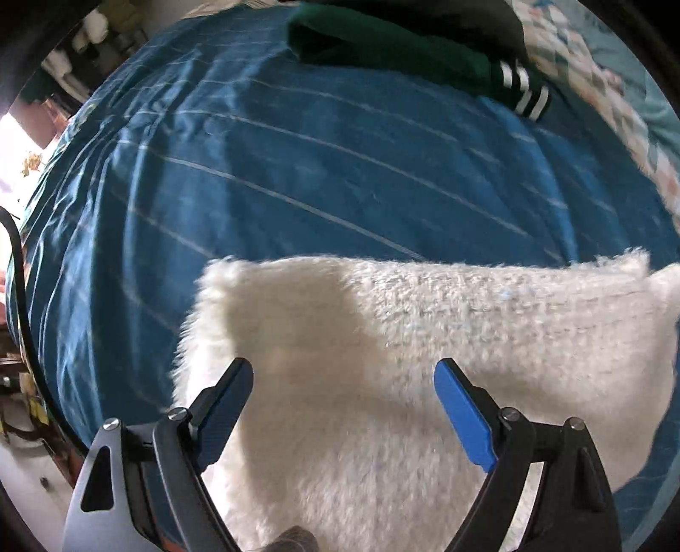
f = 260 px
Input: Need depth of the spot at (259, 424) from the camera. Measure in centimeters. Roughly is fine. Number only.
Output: 12
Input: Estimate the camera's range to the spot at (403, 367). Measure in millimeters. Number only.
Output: 134
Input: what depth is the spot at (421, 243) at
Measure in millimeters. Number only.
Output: 166
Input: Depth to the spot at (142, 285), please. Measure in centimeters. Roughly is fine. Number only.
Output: 16
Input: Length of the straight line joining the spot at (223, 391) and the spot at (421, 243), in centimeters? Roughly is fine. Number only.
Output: 14
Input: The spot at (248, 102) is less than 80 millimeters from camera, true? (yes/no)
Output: no
